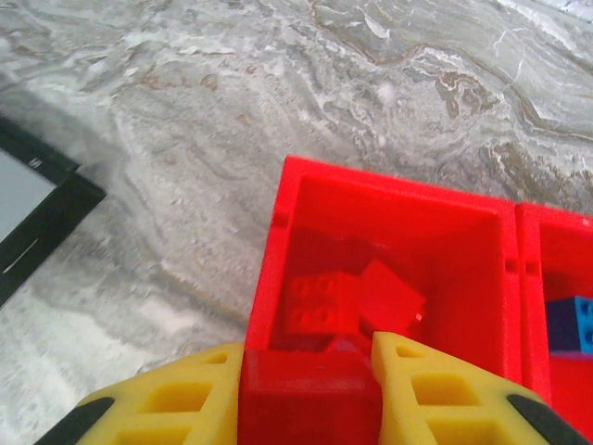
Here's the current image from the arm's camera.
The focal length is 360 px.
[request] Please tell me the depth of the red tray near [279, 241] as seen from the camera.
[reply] 16.4cm
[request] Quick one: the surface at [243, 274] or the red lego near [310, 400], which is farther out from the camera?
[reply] The surface at [243, 274]
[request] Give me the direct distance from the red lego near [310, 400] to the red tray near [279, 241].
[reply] 10.0cm
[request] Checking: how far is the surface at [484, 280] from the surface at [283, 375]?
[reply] 14.7cm
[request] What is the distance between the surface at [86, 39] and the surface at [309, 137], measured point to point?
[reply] 19.5cm
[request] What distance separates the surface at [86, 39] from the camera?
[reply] 28.5cm
